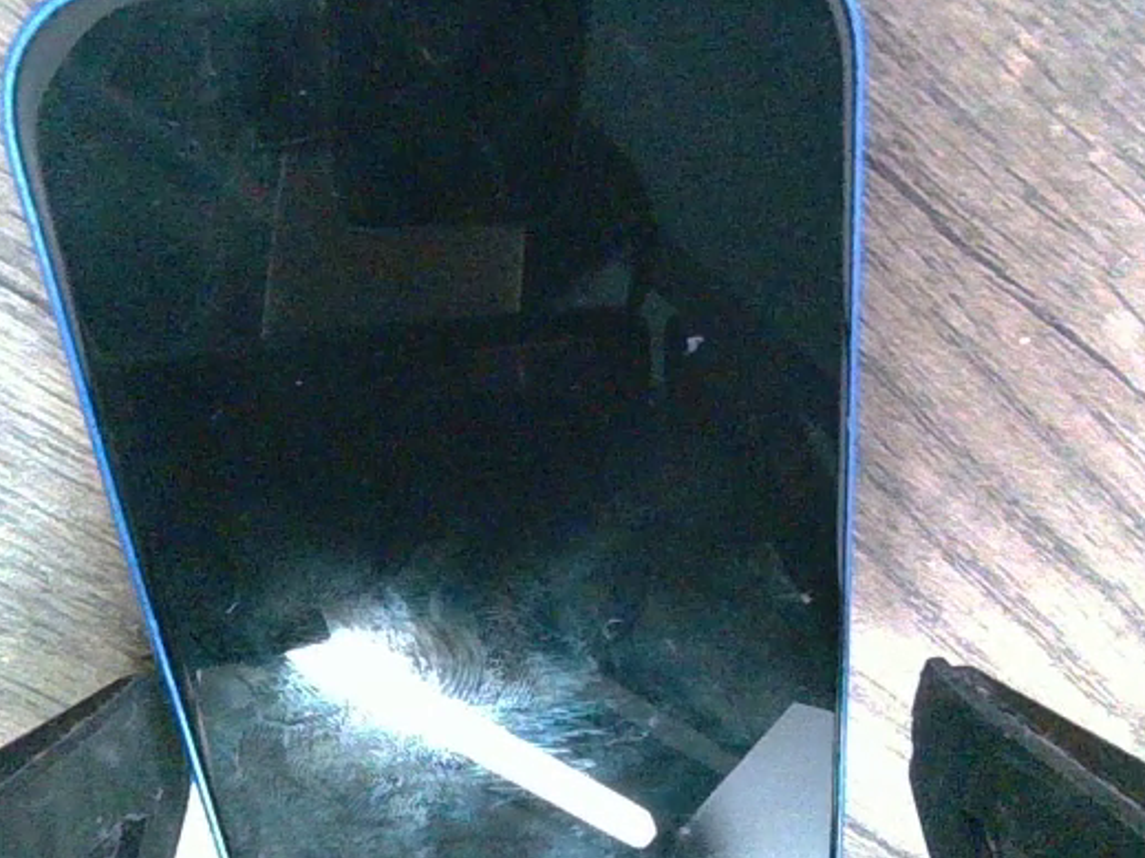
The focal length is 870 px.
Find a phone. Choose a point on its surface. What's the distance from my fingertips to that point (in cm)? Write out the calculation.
Where the fingertips would meet: pixel (548, 721), depth ≈ 9.5 cm
Phone: pixel (448, 245), depth ≈ 7.9 cm
Ahead = object depth − fingertip depth = 7.9 − 9.5 = -1.6 cm
Right of the fingertips ≈ -0.9 cm
Down from the fingertips ≈ -4.9 cm
Distance = √(ahead² + right² + down²) = √((-1.6)² + (-0.9)² + (-4.9)²) = 5.2 cm
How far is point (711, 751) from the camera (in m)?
0.103
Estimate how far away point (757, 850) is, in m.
0.110
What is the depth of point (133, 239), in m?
0.075
